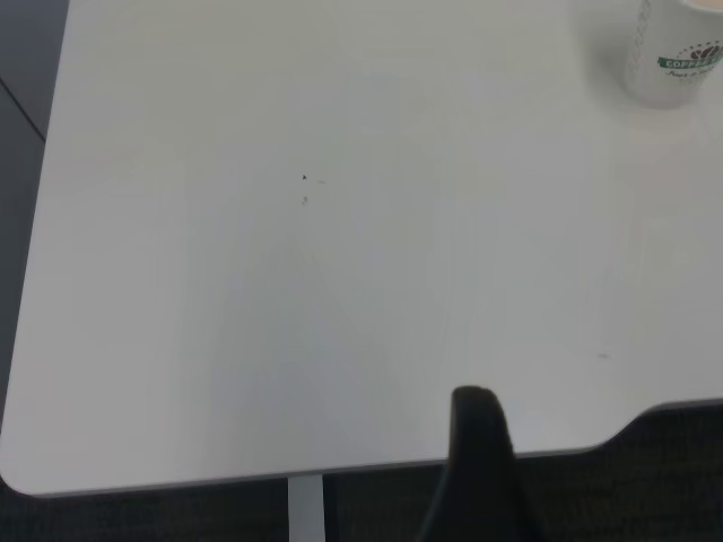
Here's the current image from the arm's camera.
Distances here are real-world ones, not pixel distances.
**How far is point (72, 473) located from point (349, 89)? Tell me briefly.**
About 38.7 centimetres apart.

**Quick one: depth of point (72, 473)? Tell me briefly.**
48.8 centimetres.

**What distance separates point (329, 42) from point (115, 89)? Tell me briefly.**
That's roughly 20.1 centimetres.

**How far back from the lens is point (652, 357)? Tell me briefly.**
Depth: 50.5 centimetres.

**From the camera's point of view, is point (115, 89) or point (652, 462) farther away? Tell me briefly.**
Point (652, 462) is further away.

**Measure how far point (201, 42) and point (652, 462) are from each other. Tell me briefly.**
That's roughly 124.3 centimetres.

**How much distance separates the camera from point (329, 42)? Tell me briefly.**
Maybe 65.1 centimetres.

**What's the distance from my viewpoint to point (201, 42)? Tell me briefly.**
Around 65.9 centimetres.

